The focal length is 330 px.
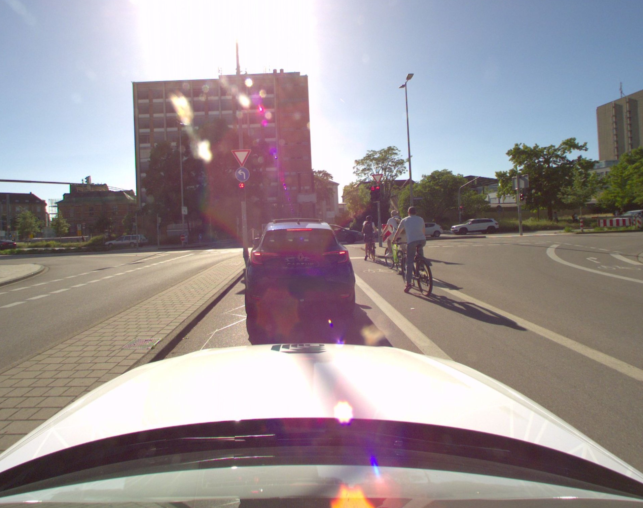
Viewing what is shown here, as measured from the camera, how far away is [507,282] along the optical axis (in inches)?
322

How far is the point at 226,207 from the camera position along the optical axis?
4968 centimetres

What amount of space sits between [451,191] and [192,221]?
4054 centimetres

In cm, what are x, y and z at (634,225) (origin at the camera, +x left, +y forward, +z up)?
(-2193, 2517, 216)

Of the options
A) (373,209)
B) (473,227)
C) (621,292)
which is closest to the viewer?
(621,292)

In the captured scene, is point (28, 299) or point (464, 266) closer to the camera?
point (28, 299)

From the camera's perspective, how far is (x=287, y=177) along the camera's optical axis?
77.9m

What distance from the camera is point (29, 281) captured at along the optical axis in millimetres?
10426

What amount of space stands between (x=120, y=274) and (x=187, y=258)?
16.5 ft

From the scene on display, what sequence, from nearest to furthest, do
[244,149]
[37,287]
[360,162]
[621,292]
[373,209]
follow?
[621,292] → [37,287] → [244,149] → [373,209] → [360,162]

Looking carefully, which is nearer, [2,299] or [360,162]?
[2,299]

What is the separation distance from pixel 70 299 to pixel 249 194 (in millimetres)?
46972

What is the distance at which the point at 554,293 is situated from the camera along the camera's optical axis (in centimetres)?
711

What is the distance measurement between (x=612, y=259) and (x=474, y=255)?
13.1 feet

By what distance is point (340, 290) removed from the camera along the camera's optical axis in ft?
16.8

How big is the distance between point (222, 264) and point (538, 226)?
39.0m

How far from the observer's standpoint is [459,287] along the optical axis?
7.76 metres

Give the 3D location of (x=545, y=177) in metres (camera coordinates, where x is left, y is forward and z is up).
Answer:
(-29.09, 44.91, 10.07)

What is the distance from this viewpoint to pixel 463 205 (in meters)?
42.4

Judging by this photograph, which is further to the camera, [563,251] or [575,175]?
[575,175]

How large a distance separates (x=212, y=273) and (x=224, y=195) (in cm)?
4782

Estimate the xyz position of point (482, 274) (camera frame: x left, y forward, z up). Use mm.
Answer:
(-4292, 9400, -508)

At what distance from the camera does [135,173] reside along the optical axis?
7386 centimetres
